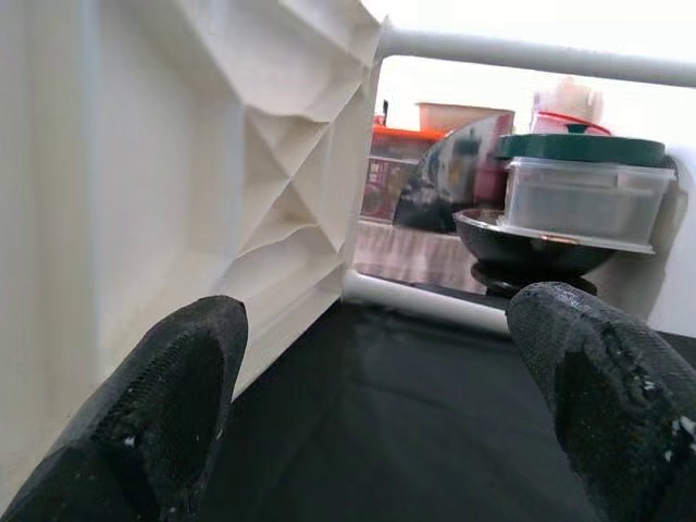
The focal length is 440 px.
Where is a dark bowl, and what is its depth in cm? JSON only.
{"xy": [496, 247], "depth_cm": 86.8}
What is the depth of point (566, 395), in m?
0.078
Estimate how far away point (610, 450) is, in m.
0.067
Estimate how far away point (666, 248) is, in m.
0.849
